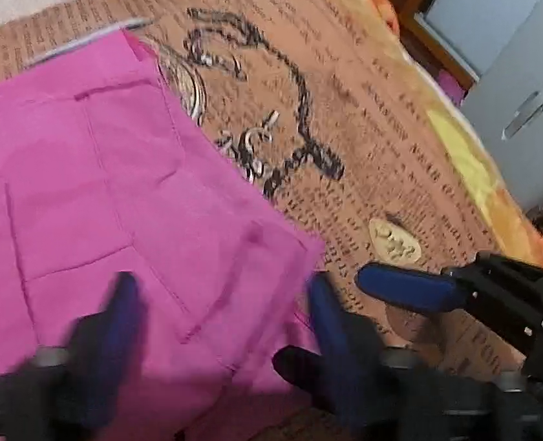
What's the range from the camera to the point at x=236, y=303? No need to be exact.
157 millimeters
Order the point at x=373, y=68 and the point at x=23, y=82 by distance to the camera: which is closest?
The point at x=23, y=82
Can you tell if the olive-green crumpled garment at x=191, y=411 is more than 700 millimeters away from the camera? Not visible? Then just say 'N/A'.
N/A
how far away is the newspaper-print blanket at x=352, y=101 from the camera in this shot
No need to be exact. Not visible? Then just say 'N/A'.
326 millimeters
